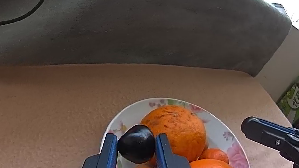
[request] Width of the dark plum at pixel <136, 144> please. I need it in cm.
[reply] about 2.3 centimeters
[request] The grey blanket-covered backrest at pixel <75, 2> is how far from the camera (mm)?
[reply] about 200 millimeters
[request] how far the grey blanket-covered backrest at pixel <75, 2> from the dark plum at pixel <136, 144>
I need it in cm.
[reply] about 16.9 centimeters
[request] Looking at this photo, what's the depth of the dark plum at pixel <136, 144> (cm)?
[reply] about 11.3 centimeters
